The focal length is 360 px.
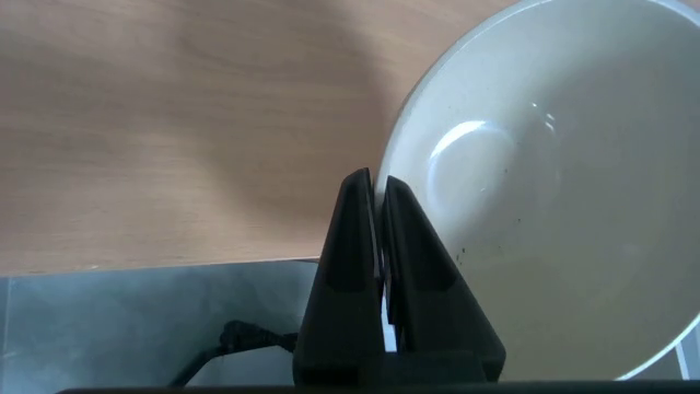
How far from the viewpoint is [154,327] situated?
81.3cm

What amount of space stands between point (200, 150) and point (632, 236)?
0.206m

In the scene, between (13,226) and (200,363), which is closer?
(13,226)

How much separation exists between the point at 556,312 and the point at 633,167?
73mm

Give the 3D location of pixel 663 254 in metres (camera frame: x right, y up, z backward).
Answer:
(0.136, -0.023, -0.153)

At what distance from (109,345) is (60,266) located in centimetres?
80.5

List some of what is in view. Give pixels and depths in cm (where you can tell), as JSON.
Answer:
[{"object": "black cable", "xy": [246, 336]}, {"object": "cream bowl", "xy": [547, 197], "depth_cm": 17.3}, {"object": "wooden countertop", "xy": [164, 109], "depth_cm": 16.8}]

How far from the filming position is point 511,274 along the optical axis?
17.0 centimetres

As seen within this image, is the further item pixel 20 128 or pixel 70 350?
pixel 70 350

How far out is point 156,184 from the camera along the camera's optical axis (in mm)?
161

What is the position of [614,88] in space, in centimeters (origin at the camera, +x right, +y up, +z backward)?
(11.1, 4.7, -14.8)

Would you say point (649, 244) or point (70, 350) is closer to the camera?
point (649, 244)

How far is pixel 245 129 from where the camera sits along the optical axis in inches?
7.33

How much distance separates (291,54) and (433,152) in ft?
0.353

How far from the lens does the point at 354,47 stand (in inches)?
9.17

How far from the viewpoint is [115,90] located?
158 mm

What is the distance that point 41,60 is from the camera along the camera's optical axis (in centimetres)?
14.6

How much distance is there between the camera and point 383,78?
0.790ft
